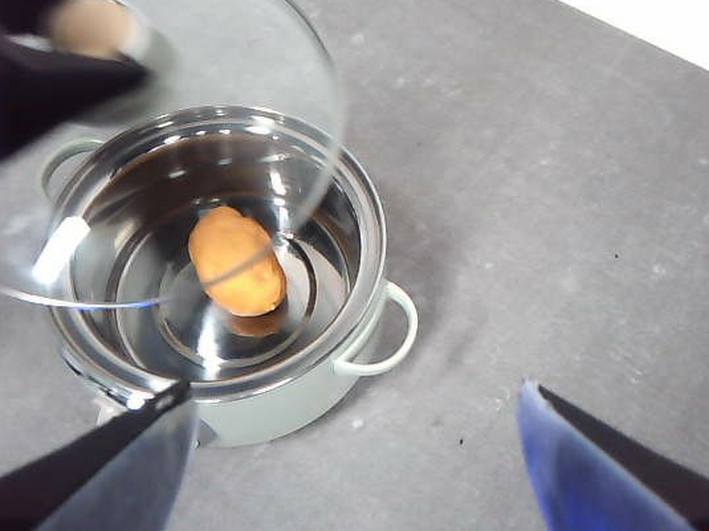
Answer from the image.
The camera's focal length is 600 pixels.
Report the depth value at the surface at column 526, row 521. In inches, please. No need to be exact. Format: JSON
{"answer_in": 18}
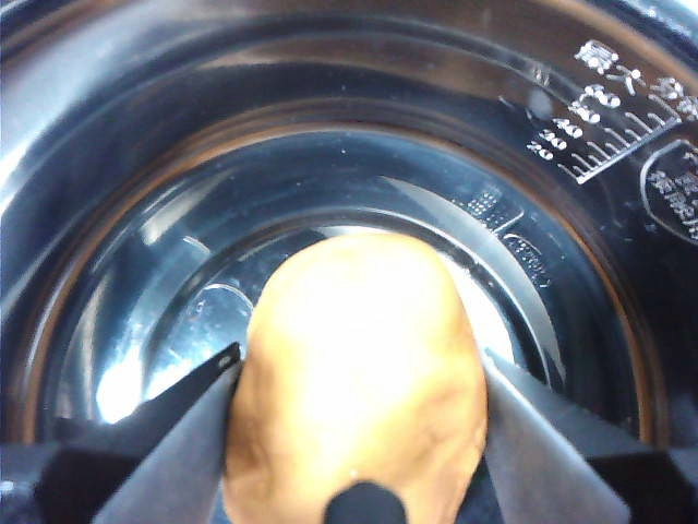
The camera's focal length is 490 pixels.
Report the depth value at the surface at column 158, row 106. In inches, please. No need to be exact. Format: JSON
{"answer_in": 5}
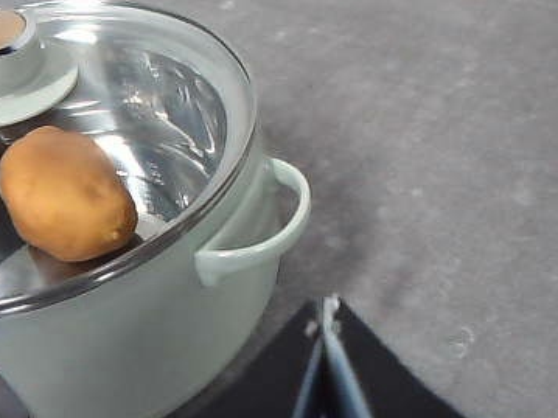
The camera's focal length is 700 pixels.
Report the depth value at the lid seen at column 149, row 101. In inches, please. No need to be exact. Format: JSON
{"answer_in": 17}
